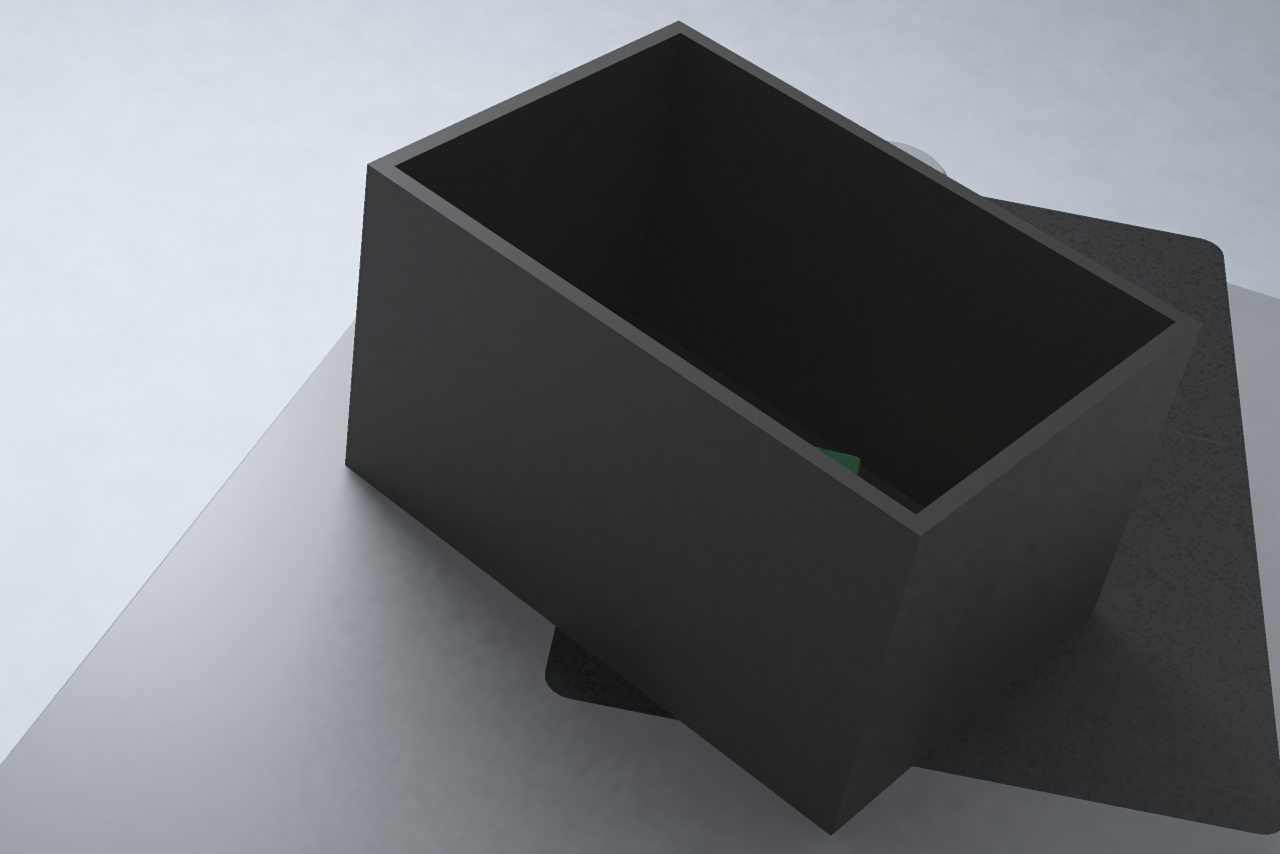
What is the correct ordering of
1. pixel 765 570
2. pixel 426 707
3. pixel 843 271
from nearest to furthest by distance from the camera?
pixel 765 570
pixel 426 707
pixel 843 271

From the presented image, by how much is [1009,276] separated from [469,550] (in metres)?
0.35

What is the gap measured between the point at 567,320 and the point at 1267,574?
514 millimetres

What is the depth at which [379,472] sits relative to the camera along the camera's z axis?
4.458ft

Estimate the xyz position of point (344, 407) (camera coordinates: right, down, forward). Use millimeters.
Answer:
(-184, -12, 1422)

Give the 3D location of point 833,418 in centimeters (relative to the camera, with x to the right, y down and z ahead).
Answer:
(12.2, -0.5, 144.3)

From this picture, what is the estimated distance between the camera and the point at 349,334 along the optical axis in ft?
4.85

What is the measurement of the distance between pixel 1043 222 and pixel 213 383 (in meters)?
1.02

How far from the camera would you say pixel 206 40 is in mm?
2874

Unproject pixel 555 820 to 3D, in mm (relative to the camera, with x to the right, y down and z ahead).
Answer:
(-44, 206, 1195)

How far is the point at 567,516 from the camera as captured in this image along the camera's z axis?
1.25m

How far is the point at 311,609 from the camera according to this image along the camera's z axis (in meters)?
1.29

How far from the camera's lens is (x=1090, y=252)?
1668 mm

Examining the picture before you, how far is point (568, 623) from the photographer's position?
129.3 cm

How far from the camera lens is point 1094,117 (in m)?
3.03

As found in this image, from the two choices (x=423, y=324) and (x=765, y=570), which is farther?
(x=423, y=324)

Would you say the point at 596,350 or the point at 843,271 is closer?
the point at 596,350

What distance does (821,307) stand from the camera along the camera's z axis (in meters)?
1.41

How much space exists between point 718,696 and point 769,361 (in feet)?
0.99

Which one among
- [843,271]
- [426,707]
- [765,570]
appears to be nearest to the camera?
[765,570]

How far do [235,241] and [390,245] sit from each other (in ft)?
4.44

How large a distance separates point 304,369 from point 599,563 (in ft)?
4.00
